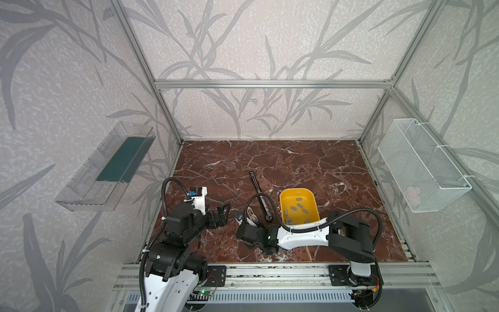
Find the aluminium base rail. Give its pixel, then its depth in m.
(216, 274), 0.756 m
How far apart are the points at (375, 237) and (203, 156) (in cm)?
95.0
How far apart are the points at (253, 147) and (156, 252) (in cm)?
80.9
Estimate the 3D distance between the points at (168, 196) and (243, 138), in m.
0.563
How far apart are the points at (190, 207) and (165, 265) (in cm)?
14.6
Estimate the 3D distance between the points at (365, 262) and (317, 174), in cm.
61.3
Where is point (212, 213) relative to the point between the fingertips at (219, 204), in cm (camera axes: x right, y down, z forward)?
0.2, 0.0, -10.7
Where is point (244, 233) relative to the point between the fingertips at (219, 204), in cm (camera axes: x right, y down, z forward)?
10.3, 7.0, -9.8
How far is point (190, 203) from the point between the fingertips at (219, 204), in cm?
18.2
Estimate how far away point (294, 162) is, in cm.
112.5
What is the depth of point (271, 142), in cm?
123.0
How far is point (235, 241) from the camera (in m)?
0.845
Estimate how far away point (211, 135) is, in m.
1.253
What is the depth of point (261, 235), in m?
0.650
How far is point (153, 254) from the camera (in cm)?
47.1
